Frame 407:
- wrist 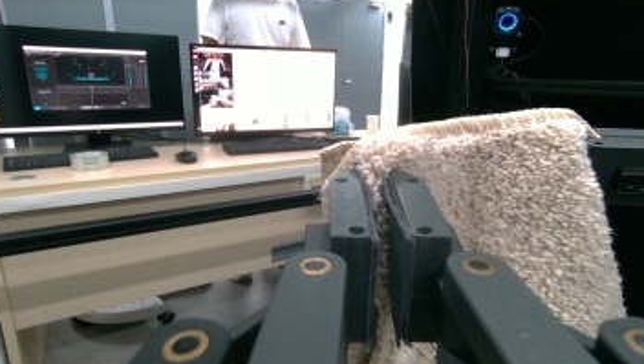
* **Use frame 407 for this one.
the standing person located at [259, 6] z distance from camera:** 1.86 metres
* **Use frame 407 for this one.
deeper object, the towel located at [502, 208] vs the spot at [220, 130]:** The spot at [220, 130]
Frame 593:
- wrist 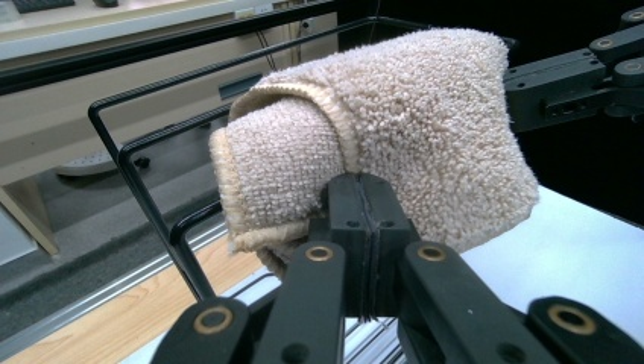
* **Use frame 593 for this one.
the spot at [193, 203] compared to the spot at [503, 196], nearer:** The spot at [503, 196]
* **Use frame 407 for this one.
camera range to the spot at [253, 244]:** 1.45 metres
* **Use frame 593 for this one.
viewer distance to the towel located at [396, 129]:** 0.12 metres
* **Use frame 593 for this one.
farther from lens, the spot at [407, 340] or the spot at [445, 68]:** The spot at [445, 68]
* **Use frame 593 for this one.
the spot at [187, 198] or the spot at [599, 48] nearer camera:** The spot at [599, 48]
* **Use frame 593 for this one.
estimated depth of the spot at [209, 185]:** 1.51 metres
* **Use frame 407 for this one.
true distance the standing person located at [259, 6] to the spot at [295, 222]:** 1.05 metres
